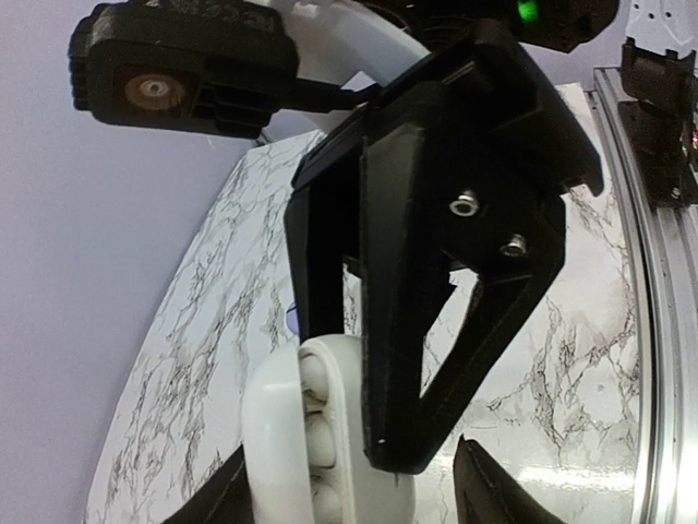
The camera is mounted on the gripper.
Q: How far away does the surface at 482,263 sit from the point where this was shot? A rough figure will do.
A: 10 centimetres
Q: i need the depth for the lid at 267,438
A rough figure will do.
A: 7 centimetres
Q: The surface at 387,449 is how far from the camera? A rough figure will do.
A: 7 centimetres
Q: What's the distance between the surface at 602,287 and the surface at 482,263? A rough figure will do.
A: 28 centimetres
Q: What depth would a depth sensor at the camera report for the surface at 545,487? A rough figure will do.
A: 23 centimetres
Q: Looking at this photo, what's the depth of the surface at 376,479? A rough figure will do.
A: 8 centimetres
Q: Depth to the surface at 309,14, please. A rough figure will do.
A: 8 centimetres
